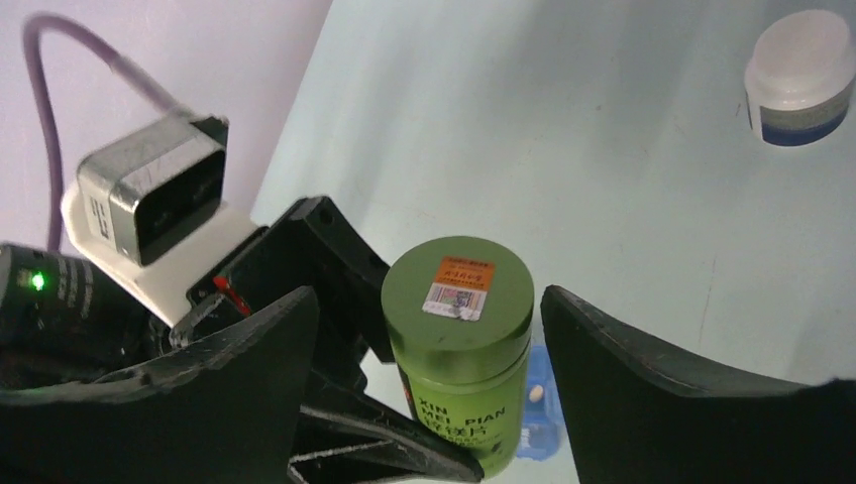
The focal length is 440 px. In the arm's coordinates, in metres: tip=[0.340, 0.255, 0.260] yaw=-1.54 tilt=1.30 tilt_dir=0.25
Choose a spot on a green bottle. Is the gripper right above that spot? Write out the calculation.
Green bottle: at (458, 287)
Spot straight below the gripper: (430, 293)
Offset right in the picture ≈ 0.016 m
Offset up in the picture ≈ 0.000 m
Picture right, in the arm's axes = (cos(yaw), sin(yaw)) = (cos(-1.54), sin(-1.54)) = (0.031, -1.000)
Picture up, in the arm's axes = (-sin(yaw), cos(yaw)) = (1.000, 0.031)
Move = offset right * picture right + offset up * picture up = 0.016 * (0.031, -1.000) + 0.000 * (1.000, 0.031) = (0.000, -0.016) m
Goal = tip + move = (0.340, 0.255) + (0.000, -0.016) = (0.340, 0.239) m
Distance to move = sqrt(0.000^2 + (-0.016)^2) = 0.016 m
Lined up (within 0.02 m)? 0.016 < 0.02, so yes
